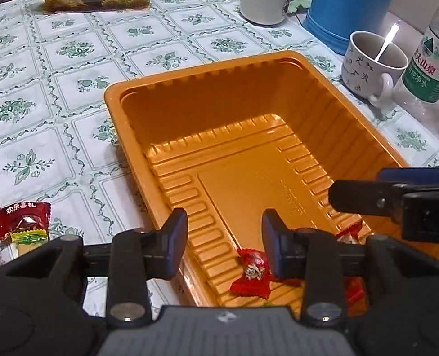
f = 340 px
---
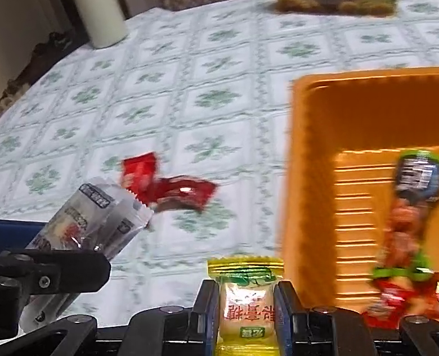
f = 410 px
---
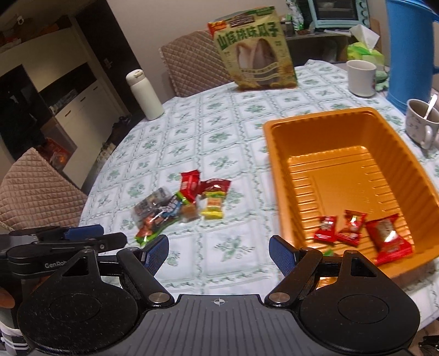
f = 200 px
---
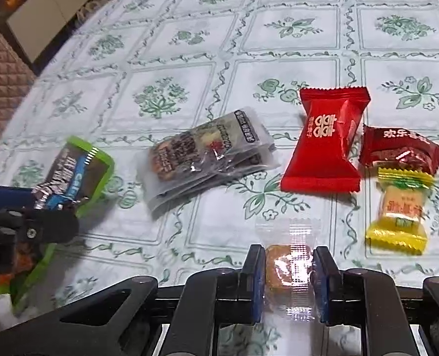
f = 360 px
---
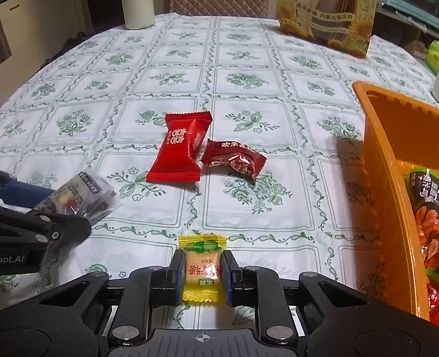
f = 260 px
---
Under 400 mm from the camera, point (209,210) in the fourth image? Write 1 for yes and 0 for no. 1
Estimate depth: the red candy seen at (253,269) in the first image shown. 245 mm
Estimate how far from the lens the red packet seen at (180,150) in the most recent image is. 203 mm
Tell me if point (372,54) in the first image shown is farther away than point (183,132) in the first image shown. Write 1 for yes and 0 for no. 1
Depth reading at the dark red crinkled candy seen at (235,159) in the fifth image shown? 211 mm
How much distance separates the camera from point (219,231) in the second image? 331 mm
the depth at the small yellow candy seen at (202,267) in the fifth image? 135 mm
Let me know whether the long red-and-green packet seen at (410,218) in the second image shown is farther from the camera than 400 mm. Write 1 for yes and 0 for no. 0
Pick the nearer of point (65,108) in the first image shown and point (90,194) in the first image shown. Point (90,194) in the first image shown
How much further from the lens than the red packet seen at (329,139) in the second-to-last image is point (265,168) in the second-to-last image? 32 mm
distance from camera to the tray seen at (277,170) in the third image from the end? 249 mm
